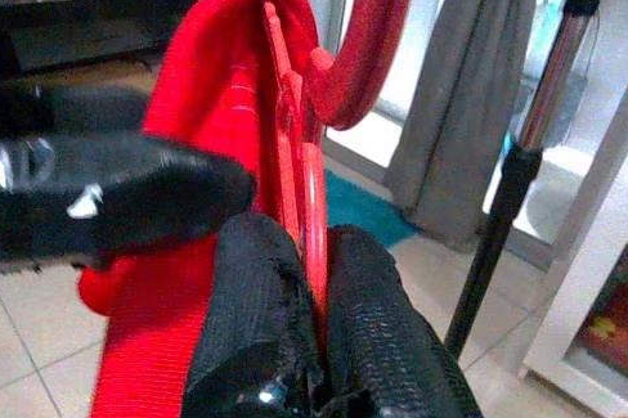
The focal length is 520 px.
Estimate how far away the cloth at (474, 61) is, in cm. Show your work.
Actual size: about 22.5 cm
Opposite edges: (429, 49), (520, 75)
Size in pixels = sqrt((520 - 429)^2 + (75 - 49)^2) = 95 px
Depth = focal length * actual size / size in pixels = 520 * 22.5 / 95 = 123.2 cm
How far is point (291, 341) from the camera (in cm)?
6.2
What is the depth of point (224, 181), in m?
0.12
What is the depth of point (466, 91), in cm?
123.3
